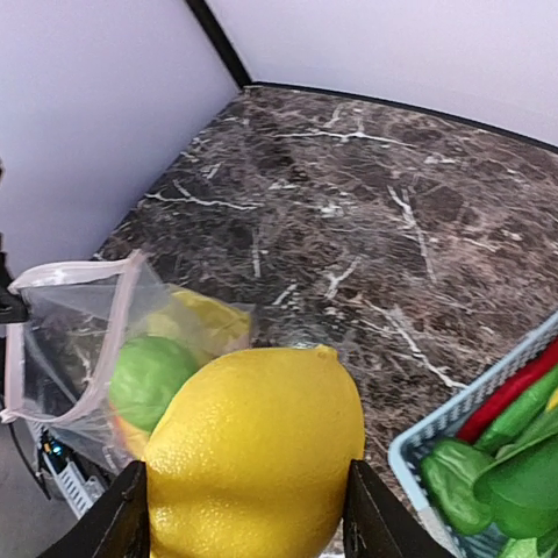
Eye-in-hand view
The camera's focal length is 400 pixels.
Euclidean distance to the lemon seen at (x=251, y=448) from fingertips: 17 millimeters.
